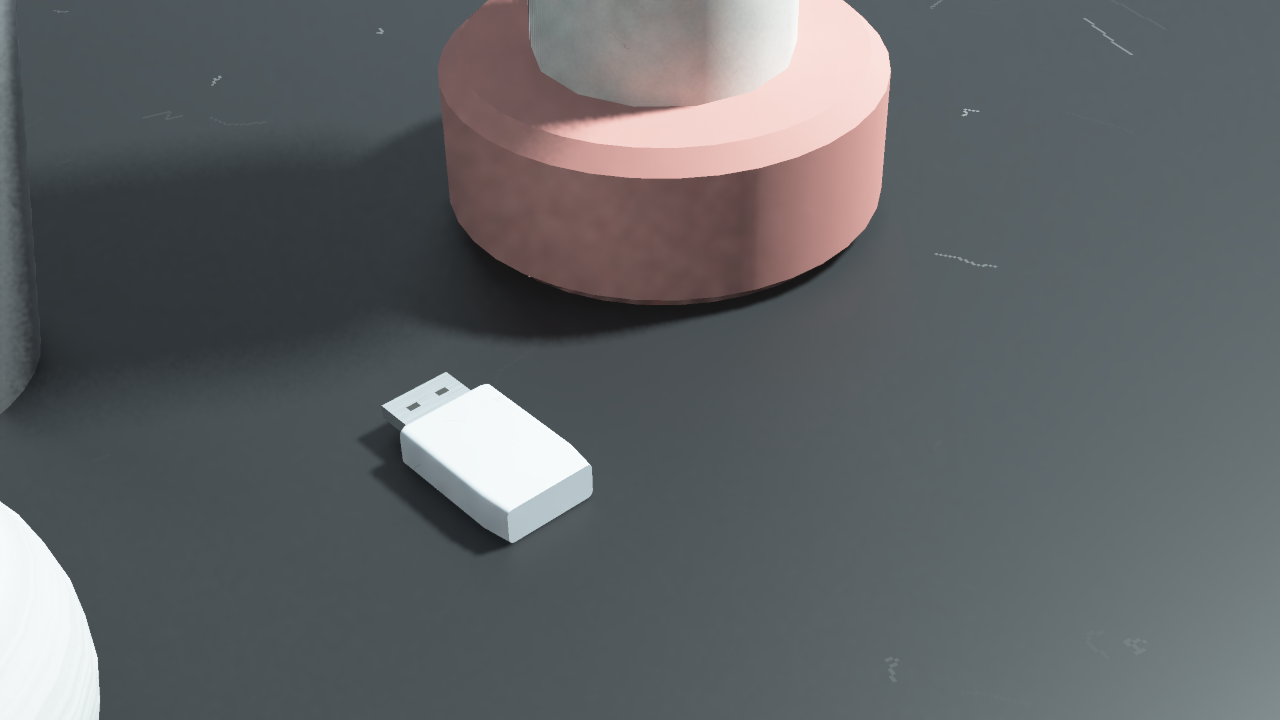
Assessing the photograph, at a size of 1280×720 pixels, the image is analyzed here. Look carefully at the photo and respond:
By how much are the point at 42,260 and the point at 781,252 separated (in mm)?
149

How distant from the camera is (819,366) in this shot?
32.3cm

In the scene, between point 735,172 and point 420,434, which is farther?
point 735,172

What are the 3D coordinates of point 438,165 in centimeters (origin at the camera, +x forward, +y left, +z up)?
(38.1, 4.4, 4.2)

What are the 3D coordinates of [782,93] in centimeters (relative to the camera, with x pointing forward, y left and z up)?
(33.3, -2.7, 5.0)

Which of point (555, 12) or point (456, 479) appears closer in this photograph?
point (456, 479)

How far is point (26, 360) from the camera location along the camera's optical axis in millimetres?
319

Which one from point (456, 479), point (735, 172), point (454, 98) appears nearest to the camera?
point (456, 479)

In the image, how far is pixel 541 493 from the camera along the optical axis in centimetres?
28.6

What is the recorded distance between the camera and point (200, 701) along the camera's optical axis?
26.1 cm

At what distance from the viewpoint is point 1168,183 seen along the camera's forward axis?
37.1 cm

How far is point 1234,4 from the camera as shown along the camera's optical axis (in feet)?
1.43

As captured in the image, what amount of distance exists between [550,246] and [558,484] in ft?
0.20

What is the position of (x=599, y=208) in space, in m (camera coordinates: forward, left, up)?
(0.323, 0.007, 0.028)

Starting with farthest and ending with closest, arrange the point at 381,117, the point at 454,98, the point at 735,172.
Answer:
the point at 381,117, the point at 454,98, the point at 735,172

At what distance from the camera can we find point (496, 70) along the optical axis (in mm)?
342

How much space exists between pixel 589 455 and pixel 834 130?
78 mm

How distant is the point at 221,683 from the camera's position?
0.26 metres

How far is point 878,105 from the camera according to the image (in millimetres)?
338

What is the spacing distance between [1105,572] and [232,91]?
0.765 feet

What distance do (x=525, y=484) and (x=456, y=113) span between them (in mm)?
85

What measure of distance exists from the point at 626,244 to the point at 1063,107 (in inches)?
4.97
